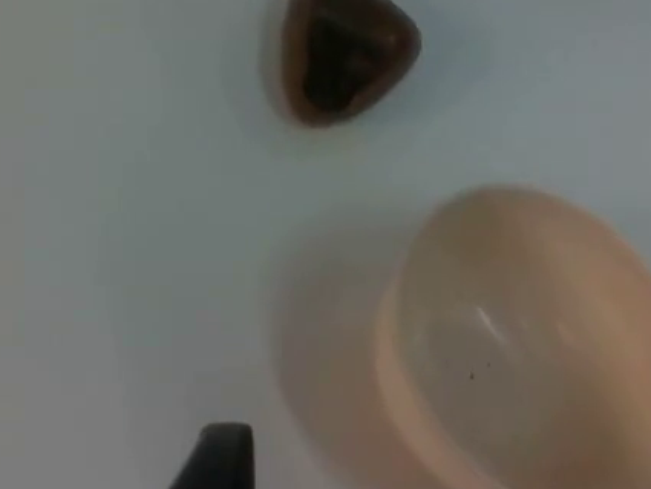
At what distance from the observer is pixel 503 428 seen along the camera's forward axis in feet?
1.469

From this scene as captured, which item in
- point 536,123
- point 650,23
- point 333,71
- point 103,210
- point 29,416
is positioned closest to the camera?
point 29,416

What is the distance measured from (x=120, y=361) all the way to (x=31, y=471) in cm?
5.6

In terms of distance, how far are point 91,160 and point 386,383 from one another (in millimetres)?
167

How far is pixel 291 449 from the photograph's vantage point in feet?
1.311

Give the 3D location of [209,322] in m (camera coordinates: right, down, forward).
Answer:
(-0.051, 0.034, 0.410)

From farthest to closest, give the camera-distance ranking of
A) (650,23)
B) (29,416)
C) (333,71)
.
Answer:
(650,23) > (333,71) > (29,416)

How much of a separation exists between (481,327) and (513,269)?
34 mm

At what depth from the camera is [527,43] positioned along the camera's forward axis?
22.99 inches

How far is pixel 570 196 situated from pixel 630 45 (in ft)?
0.482

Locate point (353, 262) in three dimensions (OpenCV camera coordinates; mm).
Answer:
(13, 9, 456)

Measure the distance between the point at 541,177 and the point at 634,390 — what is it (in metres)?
0.143

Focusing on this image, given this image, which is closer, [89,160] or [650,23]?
[89,160]

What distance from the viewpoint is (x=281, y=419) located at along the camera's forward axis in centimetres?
40.4

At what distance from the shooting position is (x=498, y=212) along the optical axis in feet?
1.410

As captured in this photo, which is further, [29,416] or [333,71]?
[333,71]

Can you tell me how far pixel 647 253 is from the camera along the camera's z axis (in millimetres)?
541

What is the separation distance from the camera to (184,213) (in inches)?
16.89

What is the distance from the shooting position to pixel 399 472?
0.416 m

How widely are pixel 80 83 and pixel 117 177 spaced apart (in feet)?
0.171

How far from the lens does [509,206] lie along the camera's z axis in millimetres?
429

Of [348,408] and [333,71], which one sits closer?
[348,408]

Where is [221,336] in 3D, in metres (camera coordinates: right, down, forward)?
(-0.046, 0.040, 0.410)
